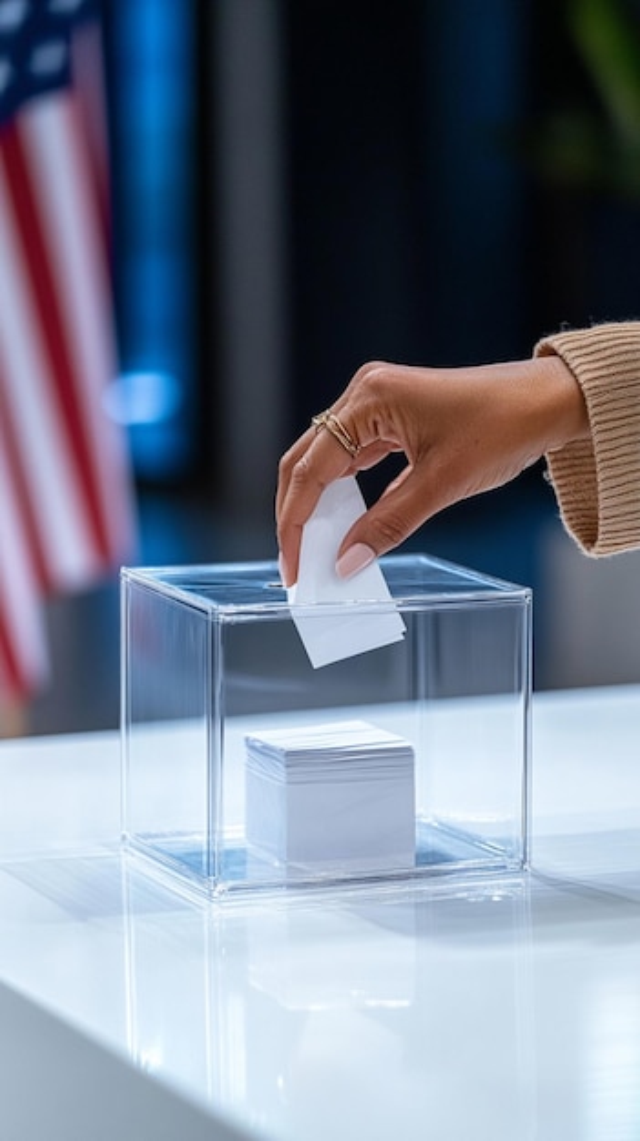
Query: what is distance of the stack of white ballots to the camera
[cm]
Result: ~145 cm.
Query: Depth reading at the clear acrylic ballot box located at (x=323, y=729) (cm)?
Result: ~149 cm.
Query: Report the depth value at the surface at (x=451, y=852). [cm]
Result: ~150 cm.
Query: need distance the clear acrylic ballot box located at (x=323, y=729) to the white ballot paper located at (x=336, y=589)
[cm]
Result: ~9 cm.
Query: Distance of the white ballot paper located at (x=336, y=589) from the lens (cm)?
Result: ~144 cm.
